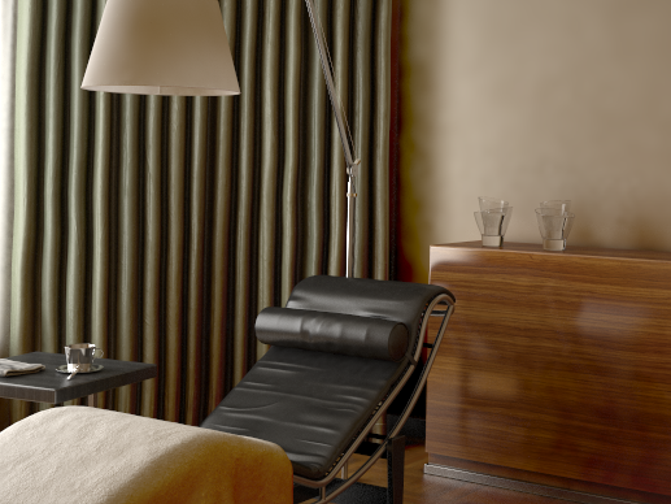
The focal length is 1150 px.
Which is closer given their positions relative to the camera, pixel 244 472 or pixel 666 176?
pixel 244 472

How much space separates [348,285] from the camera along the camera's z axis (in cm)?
408

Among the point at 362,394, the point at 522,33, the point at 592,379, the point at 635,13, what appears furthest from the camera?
the point at 522,33

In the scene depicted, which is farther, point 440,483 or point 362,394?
point 440,483

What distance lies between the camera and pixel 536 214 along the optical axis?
4.32m

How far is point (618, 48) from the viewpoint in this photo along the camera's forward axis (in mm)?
4427

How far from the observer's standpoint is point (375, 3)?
4.85m

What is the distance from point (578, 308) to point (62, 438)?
1.91 metres

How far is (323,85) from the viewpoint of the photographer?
480 cm

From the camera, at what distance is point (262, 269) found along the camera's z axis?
487cm

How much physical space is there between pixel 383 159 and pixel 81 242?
127 cm

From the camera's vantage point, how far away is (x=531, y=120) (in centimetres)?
468

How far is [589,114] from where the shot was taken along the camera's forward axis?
452 centimetres

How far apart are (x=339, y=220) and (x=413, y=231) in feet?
1.30

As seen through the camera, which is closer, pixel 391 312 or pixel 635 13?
pixel 391 312

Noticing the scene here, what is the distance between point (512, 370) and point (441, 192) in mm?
977

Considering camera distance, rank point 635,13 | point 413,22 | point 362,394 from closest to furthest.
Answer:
1. point 362,394
2. point 635,13
3. point 413,22

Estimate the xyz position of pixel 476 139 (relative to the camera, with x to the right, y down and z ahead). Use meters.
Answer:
(0.60, -0.48, 4.83)

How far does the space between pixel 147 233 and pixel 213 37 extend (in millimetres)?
1629

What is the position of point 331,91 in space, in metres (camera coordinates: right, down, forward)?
(-0.01, -0.59, 4.19)

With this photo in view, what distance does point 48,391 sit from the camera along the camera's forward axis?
3554mm

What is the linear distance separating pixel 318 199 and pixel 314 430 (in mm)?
1426

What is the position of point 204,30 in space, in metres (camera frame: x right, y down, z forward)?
(-0.37, -0.62, 3.22)
